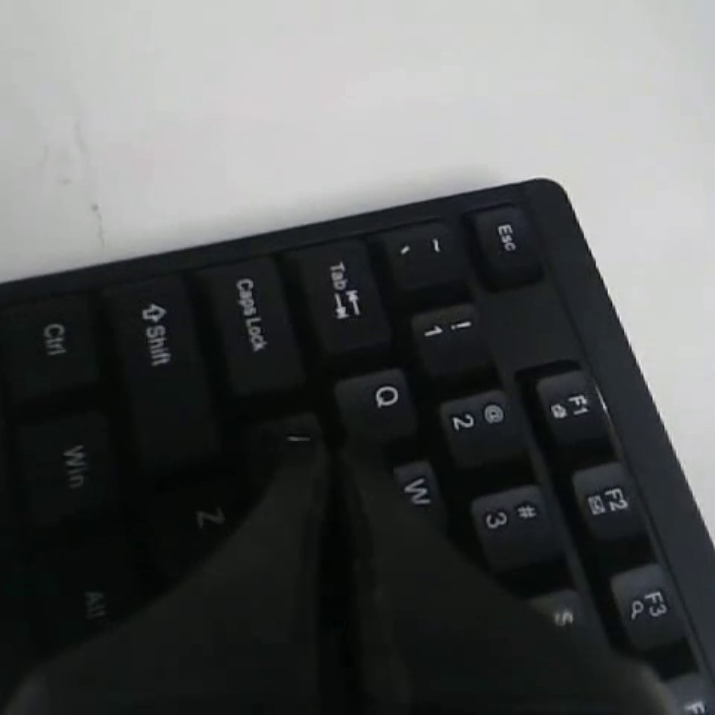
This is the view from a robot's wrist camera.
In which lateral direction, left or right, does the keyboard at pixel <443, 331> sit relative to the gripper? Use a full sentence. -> Relative to the end effector, the keyboard at pixel <443, 331> falls on the right.
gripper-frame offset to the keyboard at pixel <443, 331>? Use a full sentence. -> The TCP reaches the keyboard at pixel <443, 331> after a tool-frame translation of 2.3 cm right, 2.1 cm up and 3.7 cm forward.
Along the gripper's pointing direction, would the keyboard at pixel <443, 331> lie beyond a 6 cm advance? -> no
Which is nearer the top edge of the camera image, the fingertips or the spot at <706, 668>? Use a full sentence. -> The fingertips are closer to the top edge than the spot at <706, 668>.
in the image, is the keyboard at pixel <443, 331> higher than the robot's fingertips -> Yes.
